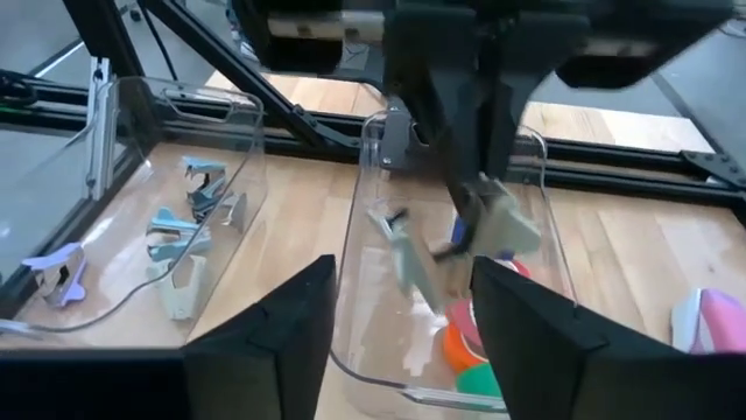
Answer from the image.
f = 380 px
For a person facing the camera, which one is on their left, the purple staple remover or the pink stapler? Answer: The pink stapler
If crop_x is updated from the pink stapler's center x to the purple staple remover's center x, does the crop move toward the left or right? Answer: Left
